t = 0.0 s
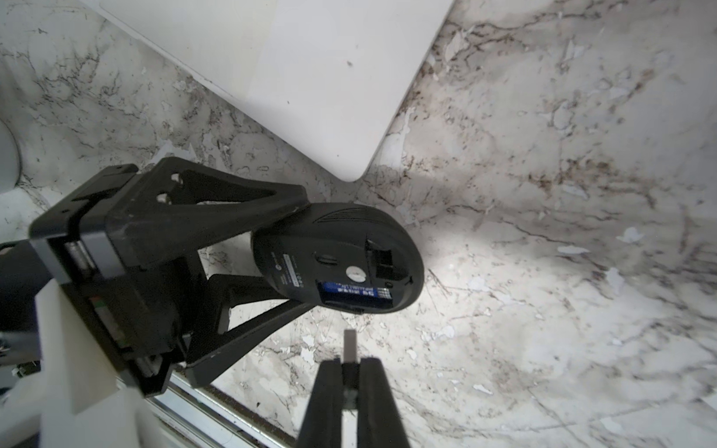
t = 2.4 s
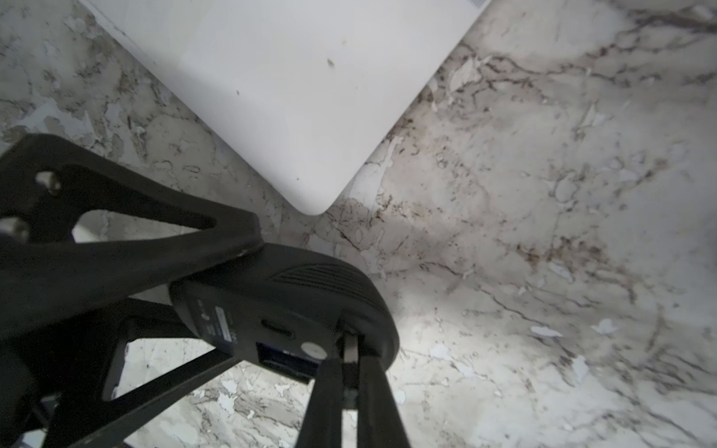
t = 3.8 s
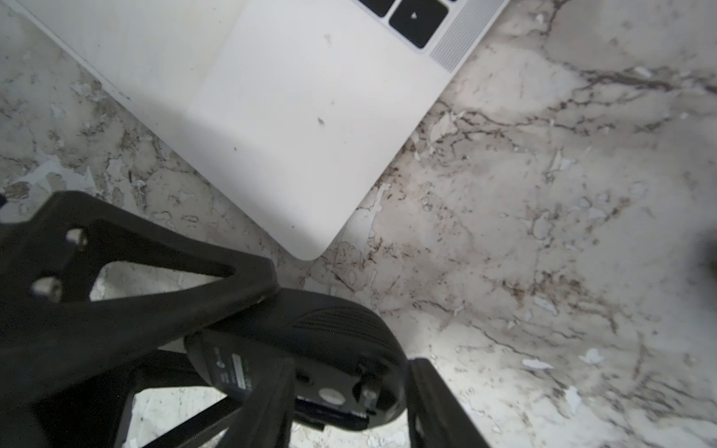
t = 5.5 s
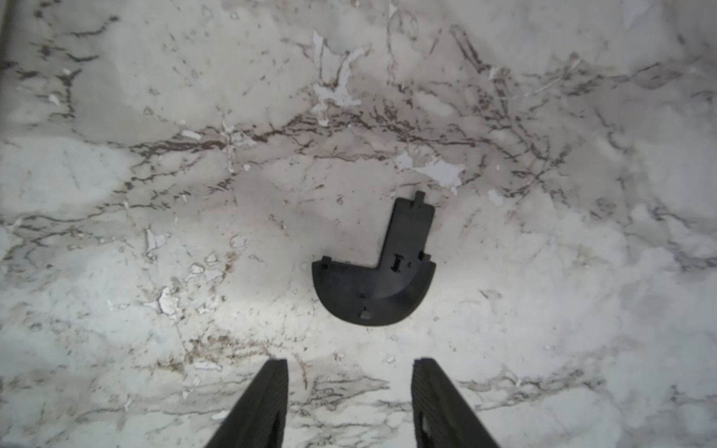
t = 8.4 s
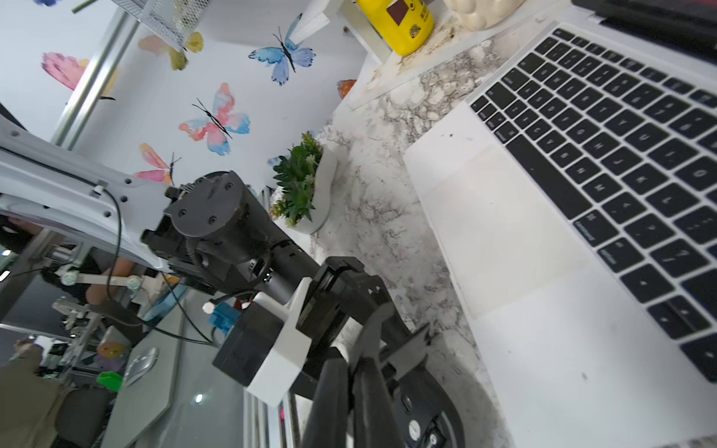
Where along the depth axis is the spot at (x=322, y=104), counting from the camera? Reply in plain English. Looks like 70.4 cm.
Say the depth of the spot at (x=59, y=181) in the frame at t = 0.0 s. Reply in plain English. Roughly 25.8 cm from the viewpoint.
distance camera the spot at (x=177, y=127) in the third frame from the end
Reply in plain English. It's roughly 12.5 cm from the lens.
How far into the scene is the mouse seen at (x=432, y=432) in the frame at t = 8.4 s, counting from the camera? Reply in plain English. Estimated at 18.9 cm.
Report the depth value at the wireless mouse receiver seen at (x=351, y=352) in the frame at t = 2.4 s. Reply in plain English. Around 9.7 cm.
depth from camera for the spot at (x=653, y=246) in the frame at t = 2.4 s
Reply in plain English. It's about 11.7 cm away.
